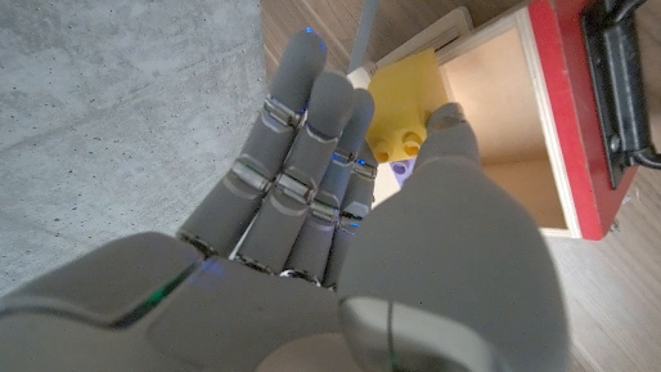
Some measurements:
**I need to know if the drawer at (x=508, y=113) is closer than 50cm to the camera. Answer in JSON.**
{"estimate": true}

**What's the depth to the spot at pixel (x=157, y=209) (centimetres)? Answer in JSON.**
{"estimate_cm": 78.9}

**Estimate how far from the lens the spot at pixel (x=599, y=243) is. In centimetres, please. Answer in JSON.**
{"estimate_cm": 22.0}

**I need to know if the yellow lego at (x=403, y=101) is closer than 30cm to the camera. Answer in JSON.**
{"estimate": true}

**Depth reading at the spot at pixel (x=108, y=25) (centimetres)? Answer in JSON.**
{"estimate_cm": 40.1}

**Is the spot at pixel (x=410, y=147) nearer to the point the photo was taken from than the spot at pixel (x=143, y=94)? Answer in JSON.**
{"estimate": true}

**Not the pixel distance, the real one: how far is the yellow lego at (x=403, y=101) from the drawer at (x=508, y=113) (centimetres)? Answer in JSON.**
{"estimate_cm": 14.9}

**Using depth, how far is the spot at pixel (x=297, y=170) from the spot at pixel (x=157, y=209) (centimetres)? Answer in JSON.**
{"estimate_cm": 81.6}

